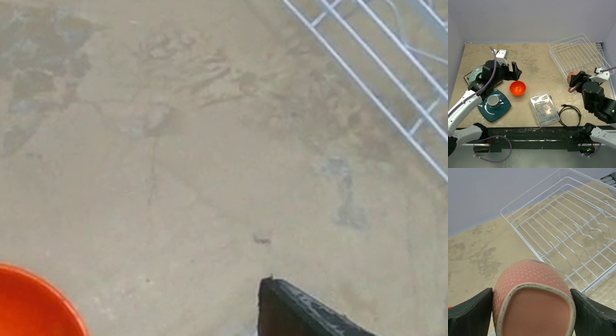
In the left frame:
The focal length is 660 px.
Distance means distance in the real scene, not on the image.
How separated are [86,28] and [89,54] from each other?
0.020 meters

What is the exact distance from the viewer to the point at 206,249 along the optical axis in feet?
1.437

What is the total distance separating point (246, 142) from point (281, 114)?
0.041 m

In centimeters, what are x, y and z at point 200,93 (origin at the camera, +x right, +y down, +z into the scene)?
(-1.9, -5.3, 47.7)

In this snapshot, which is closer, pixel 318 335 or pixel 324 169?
pixel 318 335

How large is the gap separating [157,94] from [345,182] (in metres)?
0.156

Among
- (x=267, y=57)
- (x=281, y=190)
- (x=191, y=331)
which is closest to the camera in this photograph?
(x=191, y=331)

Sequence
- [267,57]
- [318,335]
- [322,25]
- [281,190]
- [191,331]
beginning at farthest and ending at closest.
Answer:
[322,25] → [267,57] → [281,190] → [191,331] → [318,335]

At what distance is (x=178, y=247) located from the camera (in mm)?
428

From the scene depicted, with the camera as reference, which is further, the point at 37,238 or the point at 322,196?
the point at 322,196

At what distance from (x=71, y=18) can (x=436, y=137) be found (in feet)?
1.000

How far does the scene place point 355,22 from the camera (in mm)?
567

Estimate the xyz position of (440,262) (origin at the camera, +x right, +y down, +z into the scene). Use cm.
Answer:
(15.8, 7.1, 52.5)

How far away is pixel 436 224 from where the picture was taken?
53.6 centimetres

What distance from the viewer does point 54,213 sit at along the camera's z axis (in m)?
0.397

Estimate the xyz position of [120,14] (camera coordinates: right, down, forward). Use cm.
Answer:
(-7.5, -10.9, 46.7)

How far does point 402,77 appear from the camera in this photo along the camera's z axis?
1.867 ft

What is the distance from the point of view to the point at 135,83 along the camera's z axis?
17.87 inches

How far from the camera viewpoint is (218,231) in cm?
44.6

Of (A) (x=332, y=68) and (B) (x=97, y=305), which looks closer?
(B) (x=97, y=305)

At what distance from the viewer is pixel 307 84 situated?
0.524 meters

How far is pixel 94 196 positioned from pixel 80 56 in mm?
100

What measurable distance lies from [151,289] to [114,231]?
0.141 feet
